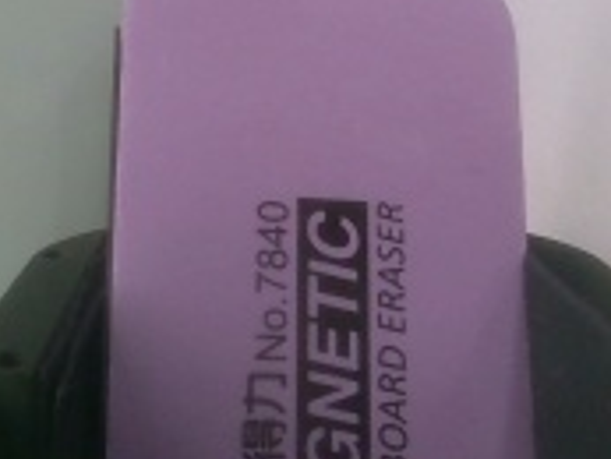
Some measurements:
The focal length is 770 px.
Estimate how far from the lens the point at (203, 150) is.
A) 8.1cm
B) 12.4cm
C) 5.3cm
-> A
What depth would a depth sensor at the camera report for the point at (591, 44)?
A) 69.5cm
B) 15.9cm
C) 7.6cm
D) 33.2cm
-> D
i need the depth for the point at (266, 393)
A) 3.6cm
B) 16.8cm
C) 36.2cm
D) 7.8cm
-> D
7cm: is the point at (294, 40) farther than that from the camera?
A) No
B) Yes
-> B
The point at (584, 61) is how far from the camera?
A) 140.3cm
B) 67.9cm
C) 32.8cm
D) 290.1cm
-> C
